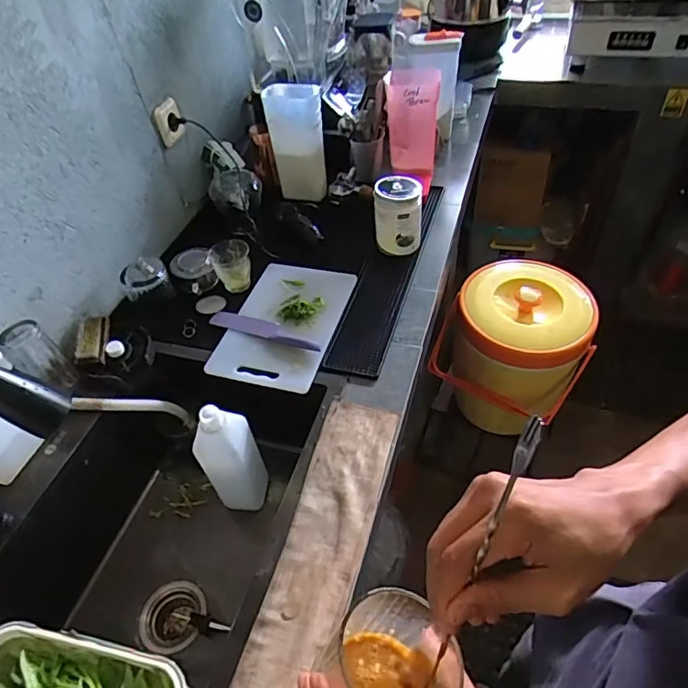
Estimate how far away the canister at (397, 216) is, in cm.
103.0
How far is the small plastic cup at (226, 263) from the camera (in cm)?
101.6
